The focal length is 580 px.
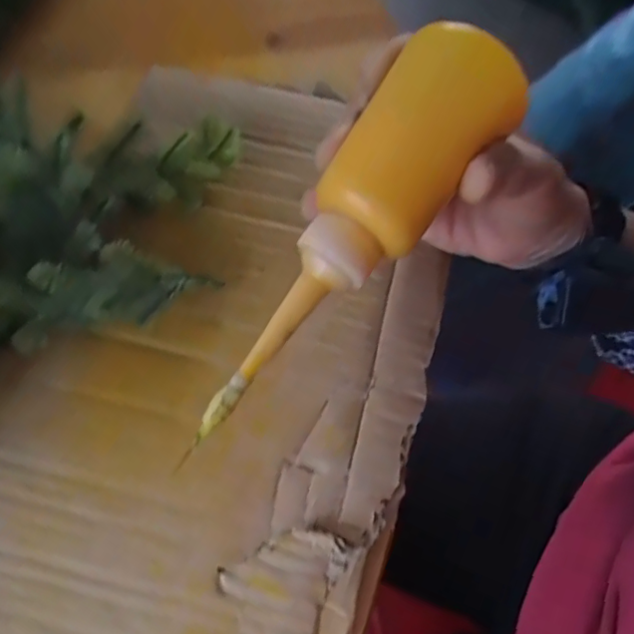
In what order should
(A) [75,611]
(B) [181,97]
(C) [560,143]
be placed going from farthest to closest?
(C) [560,143]
(B) [181,97]
(A) [75,611]

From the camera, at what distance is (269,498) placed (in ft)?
0.89

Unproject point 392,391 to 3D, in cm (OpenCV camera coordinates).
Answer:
(3.7, 3.6, 28.4)

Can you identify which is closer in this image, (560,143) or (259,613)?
(259,613)

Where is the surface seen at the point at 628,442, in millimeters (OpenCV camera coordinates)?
(230, 92, 428)

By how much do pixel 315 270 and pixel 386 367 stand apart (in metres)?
0.09

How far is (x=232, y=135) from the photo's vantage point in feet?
1.03

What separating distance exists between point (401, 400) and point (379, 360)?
0.02m

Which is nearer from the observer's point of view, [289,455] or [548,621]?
[289,455]

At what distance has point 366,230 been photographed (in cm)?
21.1

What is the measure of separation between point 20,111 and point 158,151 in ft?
0.25

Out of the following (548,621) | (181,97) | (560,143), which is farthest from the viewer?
(560,143)

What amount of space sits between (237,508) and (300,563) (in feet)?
0.12

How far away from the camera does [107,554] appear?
0.858ft

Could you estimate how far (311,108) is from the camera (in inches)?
12.81

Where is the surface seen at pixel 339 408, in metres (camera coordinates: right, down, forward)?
(0.011, 0.044, 0.280)

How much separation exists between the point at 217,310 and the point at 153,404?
57 millimetres

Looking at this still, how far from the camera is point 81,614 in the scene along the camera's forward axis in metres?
0.25

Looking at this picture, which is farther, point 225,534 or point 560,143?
point 560,143

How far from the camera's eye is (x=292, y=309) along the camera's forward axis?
0.713ft

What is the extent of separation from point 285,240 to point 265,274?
0.068 feet

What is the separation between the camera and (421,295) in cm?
30.1

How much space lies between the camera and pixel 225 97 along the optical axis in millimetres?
324
